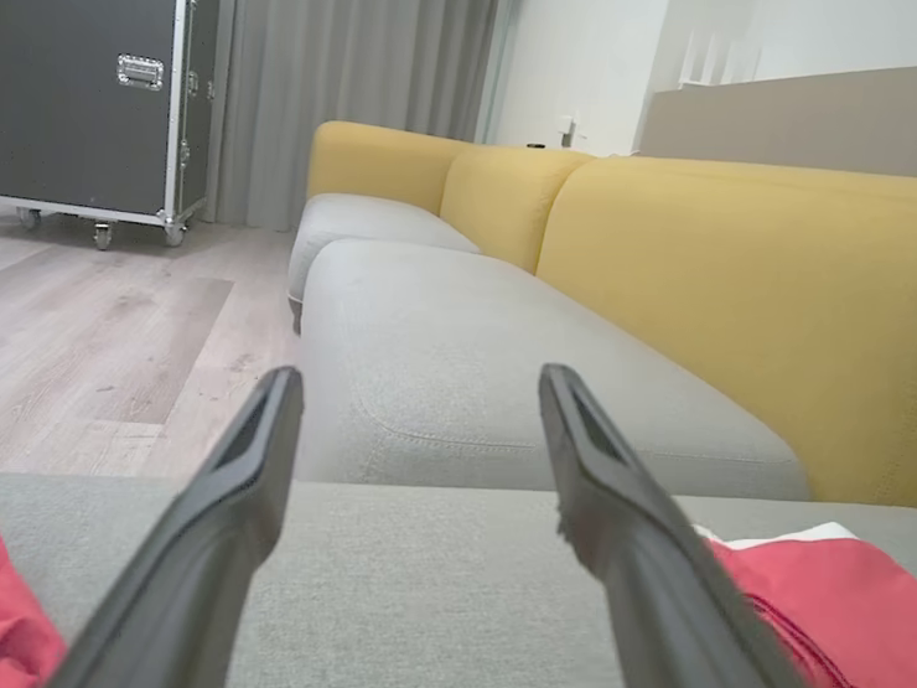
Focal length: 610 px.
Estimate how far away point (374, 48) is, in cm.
331.5
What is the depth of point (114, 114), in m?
2.207
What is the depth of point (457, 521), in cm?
38.7
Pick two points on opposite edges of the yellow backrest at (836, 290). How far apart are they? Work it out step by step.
Actual span ~ 40.4 cm
Endpoints: (808, 472), (854, 174)
Span in pixels = sqrt((854 - 808)**2 + (472 - 174)**2) = 302 px
